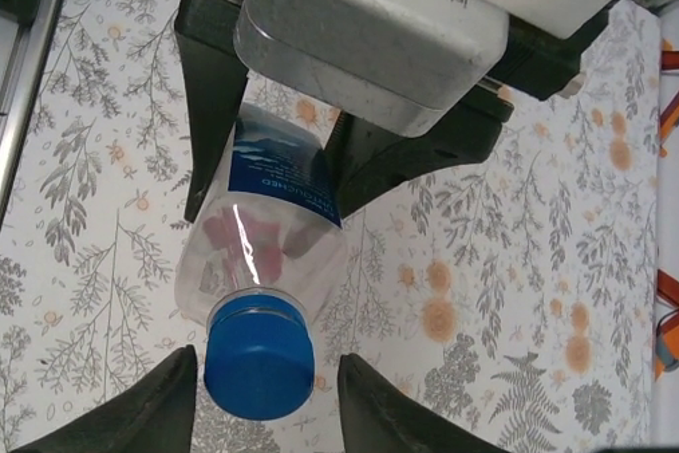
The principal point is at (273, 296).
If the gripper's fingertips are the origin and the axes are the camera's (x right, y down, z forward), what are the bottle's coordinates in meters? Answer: (-0.001, -0.031, 0.013)
